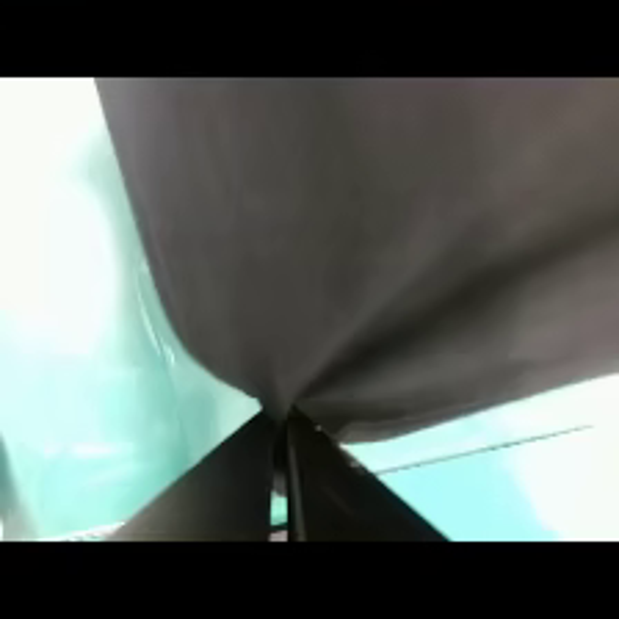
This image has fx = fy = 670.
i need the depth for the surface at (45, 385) 251 mm
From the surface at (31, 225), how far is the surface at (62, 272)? 19 mm
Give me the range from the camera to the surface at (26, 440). 260 mm
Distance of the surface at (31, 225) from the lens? 225 mm
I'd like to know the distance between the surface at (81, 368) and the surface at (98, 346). 11 mm
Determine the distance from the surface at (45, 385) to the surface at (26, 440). 27 mm
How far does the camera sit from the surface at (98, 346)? 247 mm
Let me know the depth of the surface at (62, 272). 234 mm
